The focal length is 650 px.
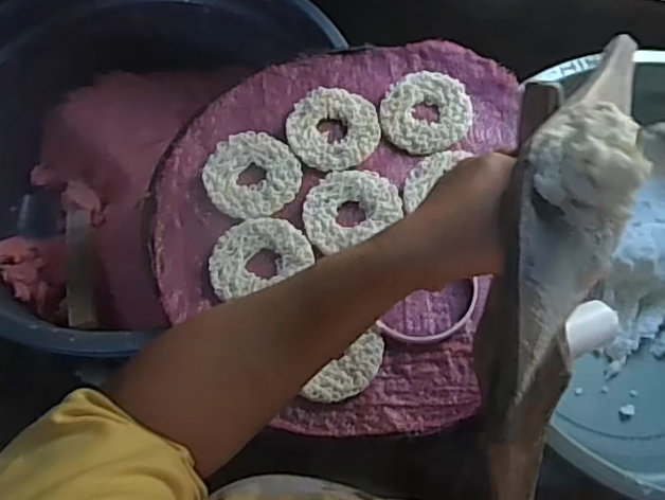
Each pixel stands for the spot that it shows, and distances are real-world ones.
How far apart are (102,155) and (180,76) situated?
12.6 cm

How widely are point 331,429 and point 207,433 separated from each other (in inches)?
5.10

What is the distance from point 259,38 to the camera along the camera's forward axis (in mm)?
727

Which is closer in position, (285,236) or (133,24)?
(285,236)

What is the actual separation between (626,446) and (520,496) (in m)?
0.274

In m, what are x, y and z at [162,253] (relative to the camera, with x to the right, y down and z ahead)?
(-0.134, 0.003, 0.512)

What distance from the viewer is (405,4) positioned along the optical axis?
2.436ft

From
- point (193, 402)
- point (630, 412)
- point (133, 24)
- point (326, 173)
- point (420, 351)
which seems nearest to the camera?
point (193, 402)

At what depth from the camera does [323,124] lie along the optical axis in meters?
0.567

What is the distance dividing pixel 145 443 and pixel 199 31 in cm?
53.9

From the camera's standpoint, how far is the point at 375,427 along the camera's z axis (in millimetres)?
456

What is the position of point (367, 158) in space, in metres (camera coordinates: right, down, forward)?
(0.030, -0.078, 0.554)

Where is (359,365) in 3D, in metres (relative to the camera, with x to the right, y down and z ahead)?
(0.020, 0.085, 0.474)

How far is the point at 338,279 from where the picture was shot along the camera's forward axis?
1.120 feet

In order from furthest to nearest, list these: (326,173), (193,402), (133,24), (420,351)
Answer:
(133,24) → (326,173) → (420,351) → (193,402)

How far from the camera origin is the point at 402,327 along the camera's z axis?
49.4 centimetres

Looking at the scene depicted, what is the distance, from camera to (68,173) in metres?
0.721

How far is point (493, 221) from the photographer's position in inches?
13.02

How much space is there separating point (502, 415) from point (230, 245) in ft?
0.997

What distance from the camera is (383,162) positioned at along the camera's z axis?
0.556 m

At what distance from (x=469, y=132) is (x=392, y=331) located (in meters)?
0.194

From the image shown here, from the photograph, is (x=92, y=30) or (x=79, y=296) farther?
(x=92, y=30)

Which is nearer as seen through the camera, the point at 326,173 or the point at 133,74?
the point at 326,173
